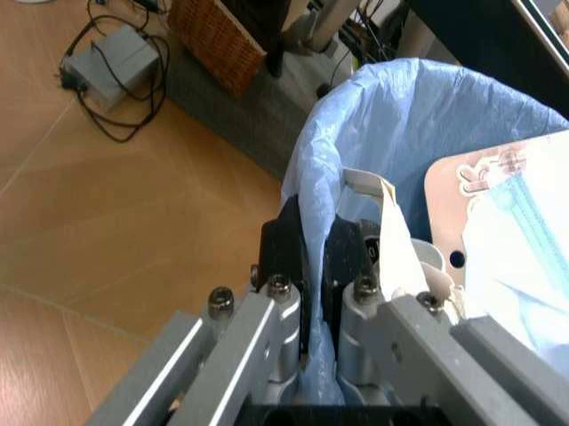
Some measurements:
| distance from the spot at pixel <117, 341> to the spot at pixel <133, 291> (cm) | 9 |
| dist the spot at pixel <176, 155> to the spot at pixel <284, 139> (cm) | 38 |
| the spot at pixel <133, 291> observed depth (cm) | 70 |
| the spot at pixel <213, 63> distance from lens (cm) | 95 |
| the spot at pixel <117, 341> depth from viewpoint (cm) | 64 |
